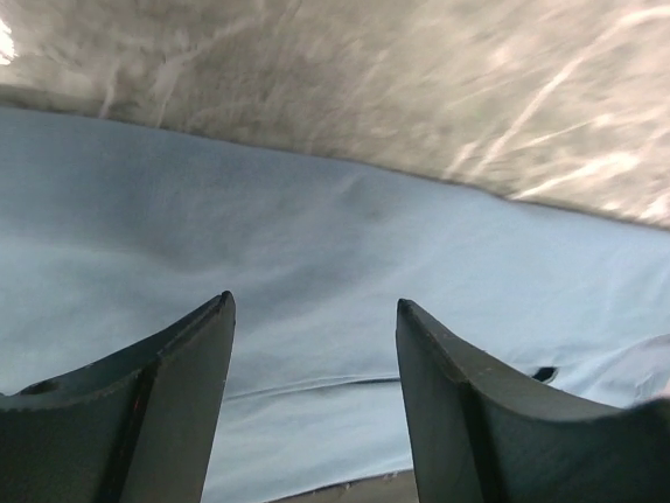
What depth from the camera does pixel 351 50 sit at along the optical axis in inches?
5.45

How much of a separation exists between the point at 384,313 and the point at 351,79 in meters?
0.13

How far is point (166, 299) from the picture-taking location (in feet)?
0.57

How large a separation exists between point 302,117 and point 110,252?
3.08 inches

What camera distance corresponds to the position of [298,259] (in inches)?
7.39

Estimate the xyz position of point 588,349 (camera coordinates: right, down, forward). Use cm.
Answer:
(19.9, 7.7, 35.7)

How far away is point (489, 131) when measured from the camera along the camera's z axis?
18.2 cm

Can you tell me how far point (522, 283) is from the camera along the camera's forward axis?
27.0cm

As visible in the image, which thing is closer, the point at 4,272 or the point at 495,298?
the point at 4,272

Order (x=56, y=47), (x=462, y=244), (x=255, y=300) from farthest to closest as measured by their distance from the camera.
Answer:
(x=462, y=244), (x=255, y=300), (x=56, y=47)

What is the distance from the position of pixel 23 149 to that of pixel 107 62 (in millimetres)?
34

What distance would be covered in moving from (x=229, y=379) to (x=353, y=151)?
0.13m

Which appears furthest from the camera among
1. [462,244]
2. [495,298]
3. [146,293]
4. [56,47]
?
[495,298]

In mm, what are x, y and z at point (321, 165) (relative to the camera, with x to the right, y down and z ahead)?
(-5, -31, 162)

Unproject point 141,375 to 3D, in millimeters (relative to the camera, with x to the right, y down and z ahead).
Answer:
(-36, 23, 83)

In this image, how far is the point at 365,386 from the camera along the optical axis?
28.0cm

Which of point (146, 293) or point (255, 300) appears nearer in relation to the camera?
point (146, 293)

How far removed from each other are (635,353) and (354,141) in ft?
1.31

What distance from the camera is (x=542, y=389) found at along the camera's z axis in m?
0.08

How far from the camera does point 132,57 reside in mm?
117

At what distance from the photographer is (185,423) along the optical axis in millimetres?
103

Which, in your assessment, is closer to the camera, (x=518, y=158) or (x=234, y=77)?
(x=234, y=77)

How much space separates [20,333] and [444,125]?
169mm
